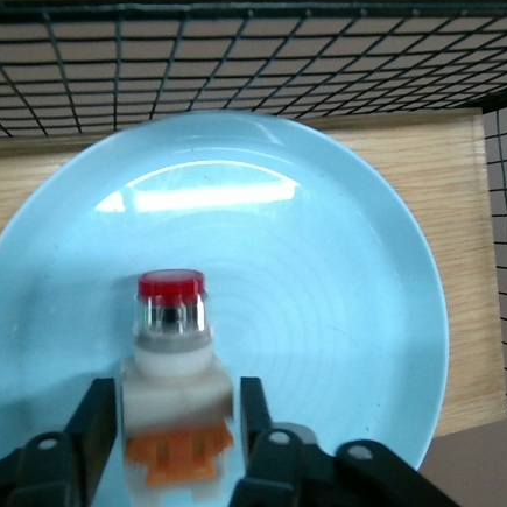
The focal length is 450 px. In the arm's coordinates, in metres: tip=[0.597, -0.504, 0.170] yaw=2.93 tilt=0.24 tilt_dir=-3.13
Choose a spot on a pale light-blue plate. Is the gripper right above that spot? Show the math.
Pale light-blue plate: at (319, 262)
Where the gripper would land: (178, 403)
Gap right in the picture ≈ 0.079 m
Gap up in the picture ≈ 0.043 m
Picture right, in the arm's axes = (cos(yaw), sin(yaw)) = (cos(2.93), sin(2.93)) = (-0.978, 0.210)
Picture up, in the arm's axes = (-sin(yaw), cos(yaw)) = (-0.210, -0.978)
Move = gap right * picture right + gap up * picture up = 0.079 * (-0.978, 0.210) + 0.043 * (-0.210, -0.978) = (-0.086, -0.025) m
New position = tip + move = (0.597, -0.504) + (-0.086, -0.025) = (0.511, -0.529) m
Distance to move = sqrt((-0.086)^2 + (-0.025)^2) = 0.090 m
Lined up (within 0.02 m)? 0.090 >= 0.02, so no
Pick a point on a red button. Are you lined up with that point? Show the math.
Red button: at (171, 350)
Where the gripper would land: (178, 403)
Gap right in the picture ≈ -0.002 m
Gap up in the picture ≈ 0.020 m
Picture right, in the arm's axes = (cos(yaw), sin(yaw)) = (cos(2.93), sin(2.93)) = (-0.978, 0.210)
Picture up, in the arm's axes = (-sin(yaw), cos(yaw)) = (-0.210, -0.978)
Move = gap right * picture right + gap up * picture up = -0.002 * (-0.978, 0.210) + 0.020 * (-0.210, -0.978) = (-0.002, -0.020) m
New position = tip + move = (0.597, -0.504) + (-0.002, -0.020) = (0.595, -0.524) m
Distance to move = sqrt((-0.002)^2 + (-0.020)^2) = 0.02010 m
Lined up (within 0.02 m)? 0.02010 >= 0.02, so no
